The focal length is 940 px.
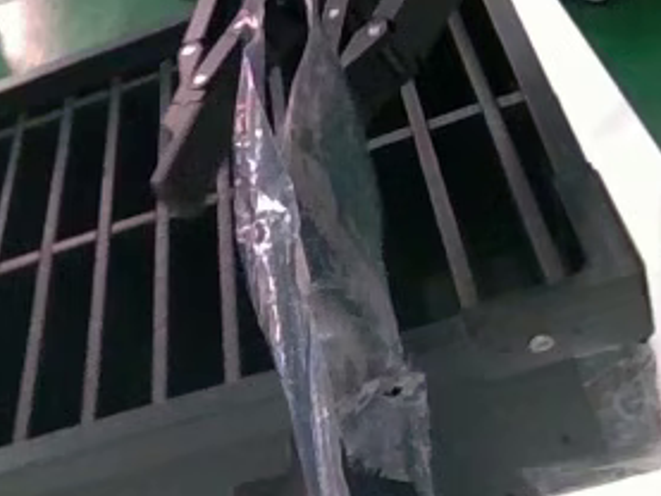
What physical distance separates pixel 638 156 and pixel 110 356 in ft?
1.17

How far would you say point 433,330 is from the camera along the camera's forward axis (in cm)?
40.7

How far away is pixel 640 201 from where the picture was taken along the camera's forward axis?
1.970 ft

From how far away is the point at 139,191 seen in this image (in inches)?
23.08

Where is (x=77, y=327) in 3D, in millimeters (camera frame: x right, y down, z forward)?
(-146, 45, 540)

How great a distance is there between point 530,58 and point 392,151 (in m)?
0.09

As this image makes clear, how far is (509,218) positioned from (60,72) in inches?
13.25

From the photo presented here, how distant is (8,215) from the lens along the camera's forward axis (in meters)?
0.60

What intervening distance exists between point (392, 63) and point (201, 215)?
0.25 meters

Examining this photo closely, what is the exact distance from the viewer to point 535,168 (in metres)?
0.49

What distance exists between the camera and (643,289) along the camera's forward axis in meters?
0.39

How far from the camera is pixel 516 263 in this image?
478 millimetres

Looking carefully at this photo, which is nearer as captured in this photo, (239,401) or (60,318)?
(239,401)

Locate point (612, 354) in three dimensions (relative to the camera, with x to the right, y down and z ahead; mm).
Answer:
(118, 43, 416)

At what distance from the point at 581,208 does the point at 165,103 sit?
12.09 inches

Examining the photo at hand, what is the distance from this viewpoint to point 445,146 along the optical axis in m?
0.52

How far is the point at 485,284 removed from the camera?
1.584 feet

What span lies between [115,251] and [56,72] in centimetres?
17.1

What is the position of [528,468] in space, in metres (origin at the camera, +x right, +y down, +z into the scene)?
(0.095, 0.106, 0.484)
